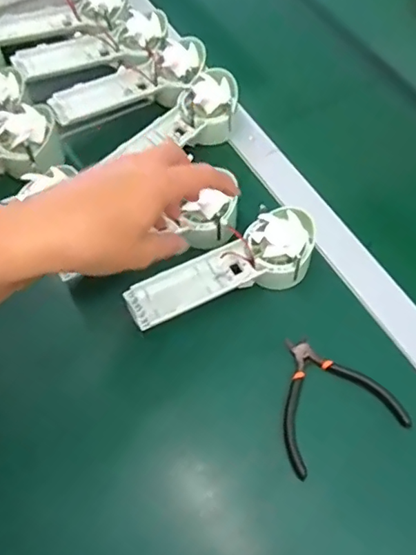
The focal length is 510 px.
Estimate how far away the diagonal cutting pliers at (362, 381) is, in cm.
43.3
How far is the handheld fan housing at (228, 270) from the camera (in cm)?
46.0
